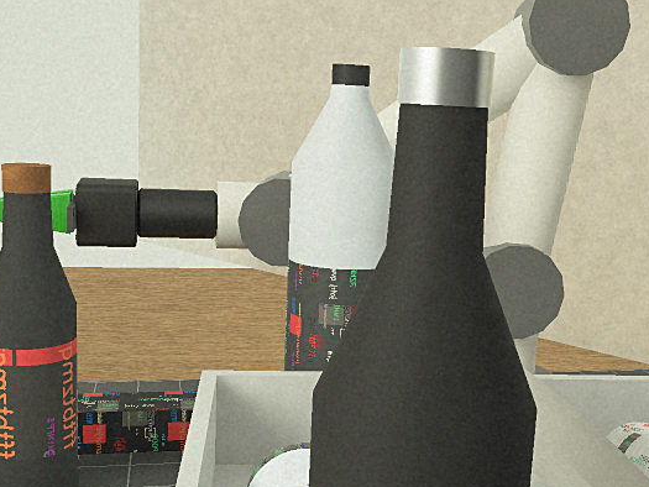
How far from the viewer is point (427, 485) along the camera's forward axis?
0.837ft

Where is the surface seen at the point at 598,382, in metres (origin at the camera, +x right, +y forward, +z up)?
(0.220, 0.674, -0.111)

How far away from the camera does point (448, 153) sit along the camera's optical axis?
0.262 m

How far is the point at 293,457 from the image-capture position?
50.4 centimetres

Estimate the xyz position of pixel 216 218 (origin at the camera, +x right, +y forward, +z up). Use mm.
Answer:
(-103, 834, 24)

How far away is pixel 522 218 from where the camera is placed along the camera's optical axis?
0.755 metres

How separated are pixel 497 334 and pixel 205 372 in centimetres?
41.9

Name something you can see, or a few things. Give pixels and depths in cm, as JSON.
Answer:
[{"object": "bottle", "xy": [424, 394], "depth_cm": 25.6}]

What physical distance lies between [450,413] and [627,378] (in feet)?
1.559

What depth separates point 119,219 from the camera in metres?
0.810

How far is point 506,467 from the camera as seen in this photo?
0.262 m

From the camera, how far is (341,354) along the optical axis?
0.912 ft

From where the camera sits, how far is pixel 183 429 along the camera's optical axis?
2.269ft
